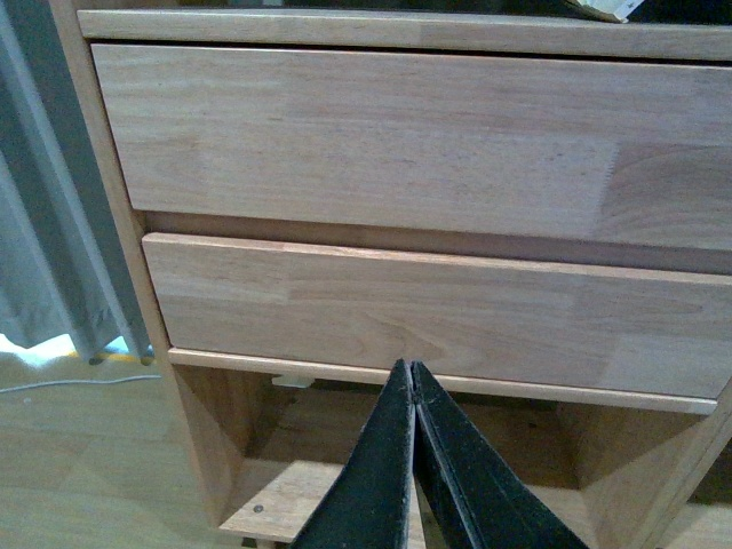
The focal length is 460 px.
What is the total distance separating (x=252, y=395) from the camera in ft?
2.481

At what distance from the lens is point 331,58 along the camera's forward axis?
308 millimetres

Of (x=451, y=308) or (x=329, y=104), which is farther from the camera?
(x=451, y=308)

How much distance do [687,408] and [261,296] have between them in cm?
42.2

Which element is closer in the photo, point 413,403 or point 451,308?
point 413,403

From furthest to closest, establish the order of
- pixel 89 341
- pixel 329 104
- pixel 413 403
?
pixel 89 341, pixel 329 104, pixel 413 403

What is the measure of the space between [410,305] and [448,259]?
56mm

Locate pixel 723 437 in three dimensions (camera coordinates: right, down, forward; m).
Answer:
(0.356, 0.156, 0.450)

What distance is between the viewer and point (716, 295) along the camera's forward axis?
0.370 m

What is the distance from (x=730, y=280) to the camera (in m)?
0.366

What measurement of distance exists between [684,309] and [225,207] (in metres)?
0.393

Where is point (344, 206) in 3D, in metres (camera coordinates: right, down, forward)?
(-0.017, -0.059, 0.365)

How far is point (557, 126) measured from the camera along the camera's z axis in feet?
1.032

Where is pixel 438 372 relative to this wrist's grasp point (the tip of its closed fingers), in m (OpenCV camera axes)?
(0.063, 0.068, 0.345)

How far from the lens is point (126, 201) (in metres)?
0.386

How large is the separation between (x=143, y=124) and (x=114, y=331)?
892 millimetres

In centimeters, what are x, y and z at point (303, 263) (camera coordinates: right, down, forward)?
(-5.4, -1.5, 39.7)

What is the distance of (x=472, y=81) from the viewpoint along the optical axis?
0.305m

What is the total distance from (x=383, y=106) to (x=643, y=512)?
1.869ft

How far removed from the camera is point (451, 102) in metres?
0.314

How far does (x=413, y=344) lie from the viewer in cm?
43.1

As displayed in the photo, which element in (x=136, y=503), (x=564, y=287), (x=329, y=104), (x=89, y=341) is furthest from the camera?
(x=89, y=341)

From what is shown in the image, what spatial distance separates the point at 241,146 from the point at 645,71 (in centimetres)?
28.2

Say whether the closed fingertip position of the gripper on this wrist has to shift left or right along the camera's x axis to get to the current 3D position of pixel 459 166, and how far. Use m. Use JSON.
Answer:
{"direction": "right", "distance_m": 0.060}

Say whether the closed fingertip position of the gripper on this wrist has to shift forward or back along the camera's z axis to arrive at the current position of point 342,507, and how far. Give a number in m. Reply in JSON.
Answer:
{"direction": "back", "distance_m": 0.041}

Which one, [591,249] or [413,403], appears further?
[591,249]

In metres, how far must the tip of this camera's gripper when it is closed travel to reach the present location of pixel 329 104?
0.268
